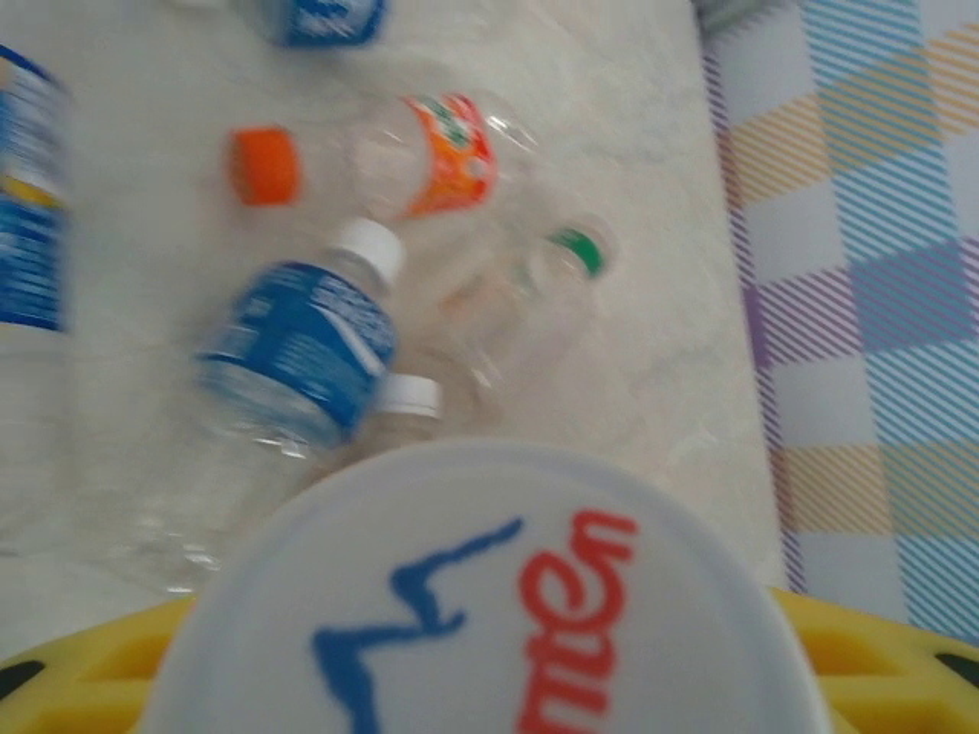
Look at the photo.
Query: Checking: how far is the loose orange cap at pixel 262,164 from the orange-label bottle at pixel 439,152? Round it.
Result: Roughly 8 centimeters
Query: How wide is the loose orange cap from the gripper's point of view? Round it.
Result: Roughly 3 centimeters
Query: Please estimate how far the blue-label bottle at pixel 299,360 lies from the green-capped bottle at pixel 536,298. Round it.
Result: Roughly 20 centimeters
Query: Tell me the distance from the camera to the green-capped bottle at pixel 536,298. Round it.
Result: Roughly 37 centimeters
